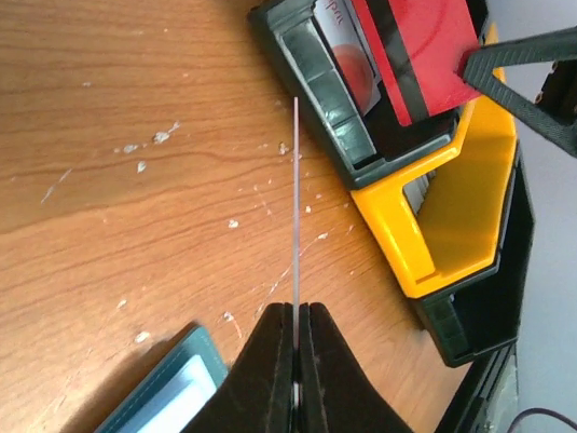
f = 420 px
Q: how far ahead along the gripper direction is the red credit card
(in inches) Leave out the unit.
A: 6.7
Q: Based on the hand-eye camera, up or down to aim at the red credit card?
A: up
Q: So is the red credit card left of the fingers, or right of them?
A: right
